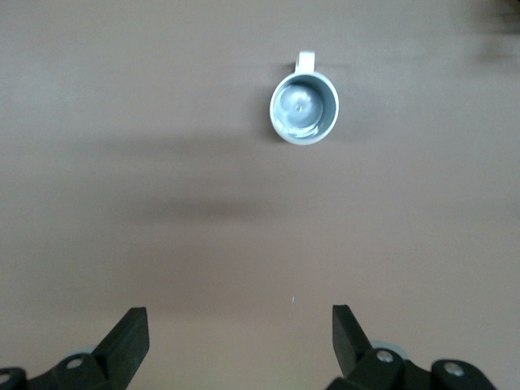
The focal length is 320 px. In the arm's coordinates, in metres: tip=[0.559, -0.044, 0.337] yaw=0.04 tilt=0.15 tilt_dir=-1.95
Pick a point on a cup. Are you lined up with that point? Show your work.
Cup: at (304, 109)
Spot straight below the gripper: (266, 178)
Gap right in the picture ≈ 0.057 m
Gap up in the picture ≈ 0.106 m
Picture right, in the arm's axes = (cos(yaw), sin(yaw)) = (cos(0.04), sin(0.04)) = (0.999, 0.040)
Picture up, in the arm's axes = (-sin(yaw), cos(yaw)) = (-0.040, 0.999)
Move = gap right × picture right + gap up × picture up = 0.057 × (0.999, 0.040) + 0.106 × (-0.040, 0.999) = (0.053, 0.108) m
Target = tip + move = (0.559, -0.044) + (0.053, 0.108) = (0.612, 0.064) m
Length of the move = √(0.053² + 0.108²) = 0.120 m
Lined up (within 0.02 m)? 0.120 ≥ 0.02, so no
